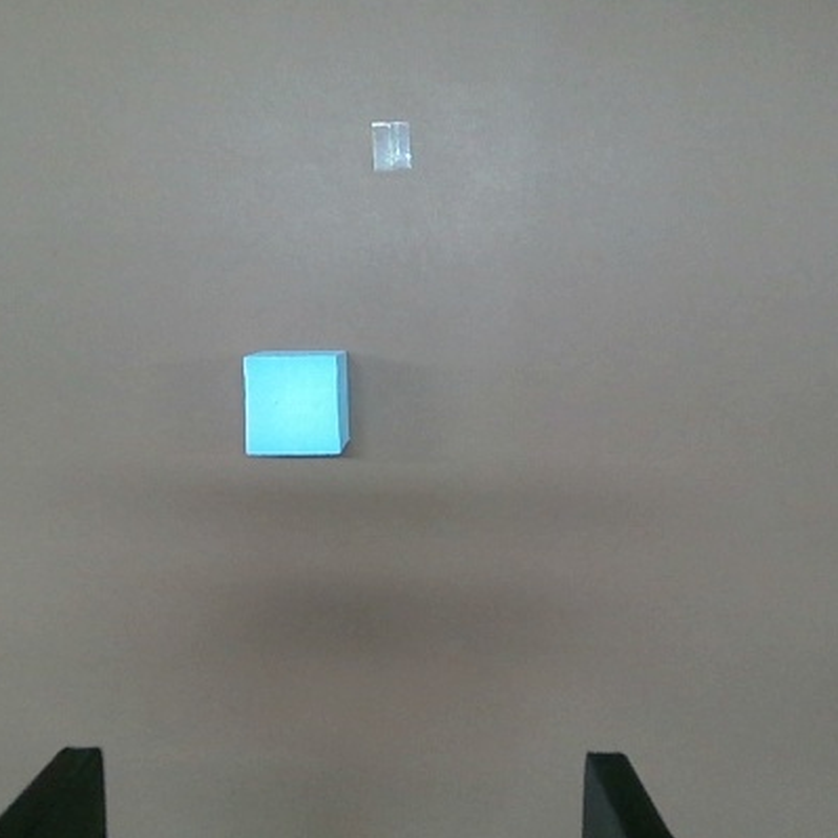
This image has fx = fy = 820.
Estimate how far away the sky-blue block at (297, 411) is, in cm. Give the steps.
Real size ≈ 6.5 cm
Opposite edges: (297, 351), (297, 456)
Size in pixels = 456 − 351 = 105 px
Depth = focal length × real size ÷ size in pixels = 820 × 6.5 ÷ 105 = 50.8 cm
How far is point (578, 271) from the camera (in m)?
0.544
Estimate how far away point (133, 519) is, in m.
0.584
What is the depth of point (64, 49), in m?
0.522
